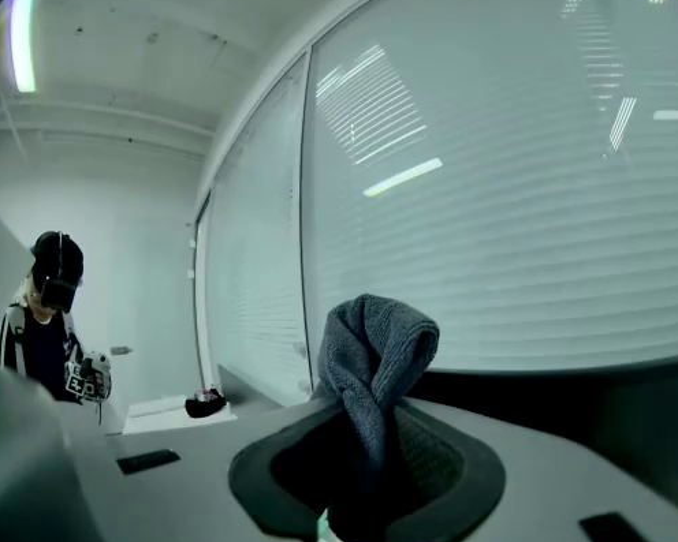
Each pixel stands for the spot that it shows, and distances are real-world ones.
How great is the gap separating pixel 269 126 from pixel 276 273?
71.6 cm

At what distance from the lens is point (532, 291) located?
19.0 cm

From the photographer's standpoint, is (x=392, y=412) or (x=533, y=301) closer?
(x=392, y=412)

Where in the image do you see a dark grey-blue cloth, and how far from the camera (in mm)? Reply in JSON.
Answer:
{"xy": [375, 341], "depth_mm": 94}

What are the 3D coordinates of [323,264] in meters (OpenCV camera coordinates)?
(-0.036, -0.016, 0.478)

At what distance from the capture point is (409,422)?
71 millimetres

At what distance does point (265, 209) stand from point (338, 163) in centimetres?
36.8

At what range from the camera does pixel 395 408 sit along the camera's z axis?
80mm

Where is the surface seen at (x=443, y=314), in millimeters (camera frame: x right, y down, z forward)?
(153, 63, 273)

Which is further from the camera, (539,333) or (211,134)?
(211,134)

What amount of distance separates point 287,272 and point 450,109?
1.730 feet

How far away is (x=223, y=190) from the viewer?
131.5 cm

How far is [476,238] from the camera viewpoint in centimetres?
24.9

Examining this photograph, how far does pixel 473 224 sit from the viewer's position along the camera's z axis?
9.96 inches

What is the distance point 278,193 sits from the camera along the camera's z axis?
67.5 centimetres

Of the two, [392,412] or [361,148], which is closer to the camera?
[392,412]

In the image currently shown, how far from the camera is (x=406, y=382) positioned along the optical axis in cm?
8.2

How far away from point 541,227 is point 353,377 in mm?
287
